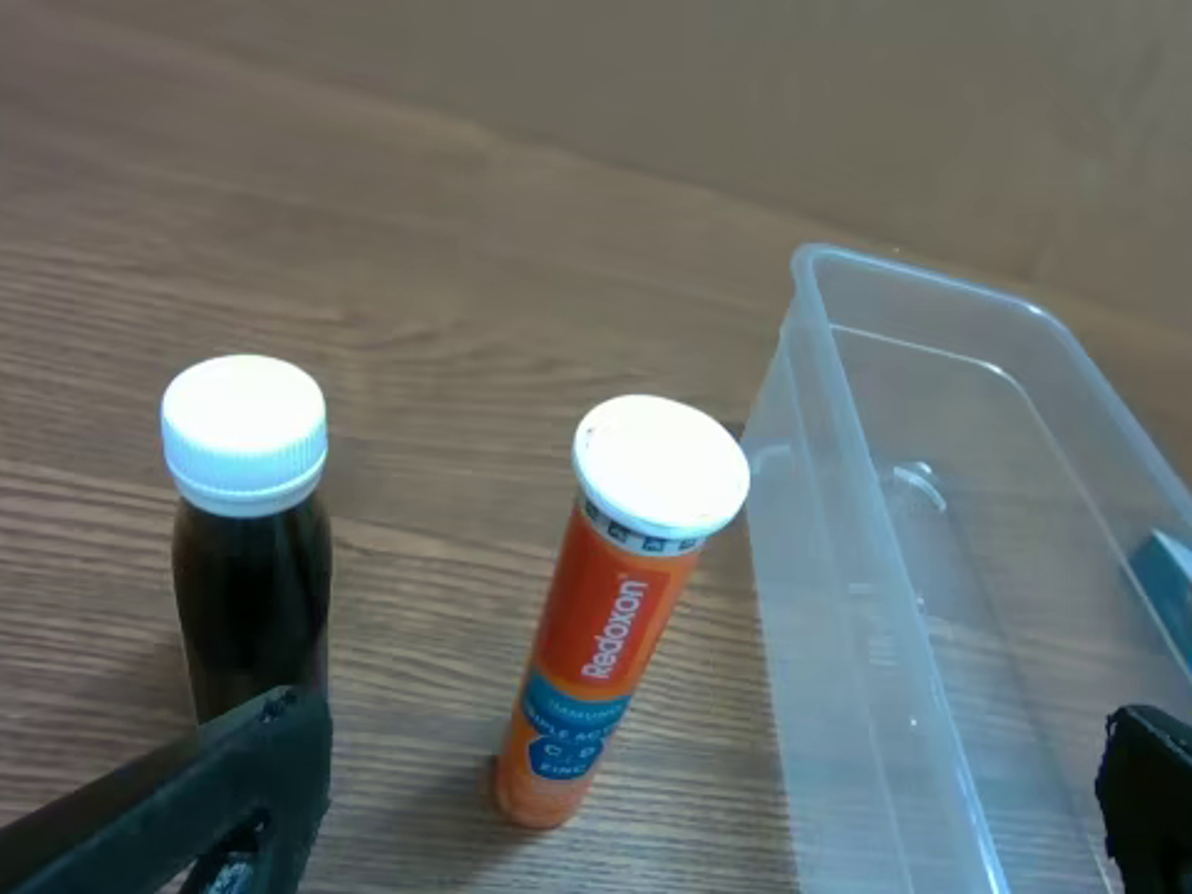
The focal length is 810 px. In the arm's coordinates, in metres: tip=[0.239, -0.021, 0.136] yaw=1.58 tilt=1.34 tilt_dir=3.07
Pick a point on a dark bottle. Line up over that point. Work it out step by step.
Dark bottle: pixel (244, 401)
Spot straight below the gripper: below the picture
Offset right in the picture ≈ -0.084 m
Offset up in the picture ≈ 0.076 m
Picture right, in the arm's axes = (cos(yaw), sin(yaw)) = (cos(1.58), sin(1.58)) = (-0.009, 1.000)
Picture up, in the arm's axes = (-sin(yaw), cos(yaw)) = (-1.000, -0.009)
Move = offset right × picture right + offset up × picture up = -0.084 × (-0.009, 1.000) + 0.076 × (-1.000, -0.009) = (-0.075, -0.085) m
Goal = tip + move = (0.239, -0.021) + (-0.075, -0.085) = (0.164, -0.106) m
Length of the move = √((-0.075)² + (-0.085)²) = 0.113 m
Already lined up (within 0.02 m)? 0.113 ≥ 0.02, so no
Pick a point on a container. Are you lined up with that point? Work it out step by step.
Container: pixel (1004, 587)
Spot straight below the gripper: below the picture
Offset right in the picture ≈ 0.190 m
Offset up in the picture ≈ 0.191 m
Picture right, in the arm's axes = (cos(yaw), sin(yaw)) = (cos(1.58), sin(1.58)) = (-0.009, 1.000)
Picture up, in the arm's axes = (-sin(yaw), cos(yaw)) = (-1.000, -0.009)
Move = offset right × picture right + offset up × picture up = 0.190 × (-0.009, 1.000) + 0.191 × (-1.000, -0.009) = (-0.193, 0.188) m
Goal = tip + move = (0.239, -0.021) + (-0.193, 0.188) = (0.046, 0.167) m
Length of the move = √((-0.193)² + 0.188²) = 0.269 m
Lined up (within 0.02 m)? 0.269 ≥ 0.02, so no
